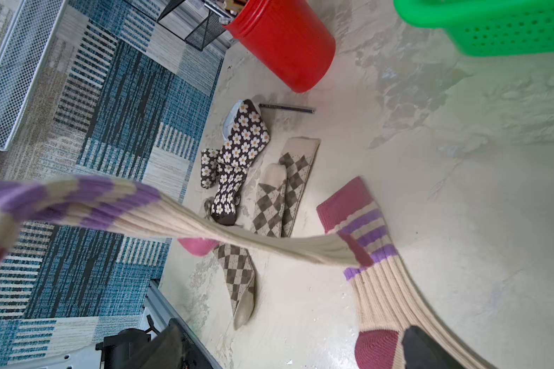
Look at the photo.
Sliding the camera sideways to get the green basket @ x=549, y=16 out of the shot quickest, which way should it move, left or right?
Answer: Left.
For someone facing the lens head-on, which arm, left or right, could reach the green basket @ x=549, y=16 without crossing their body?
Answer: Left.
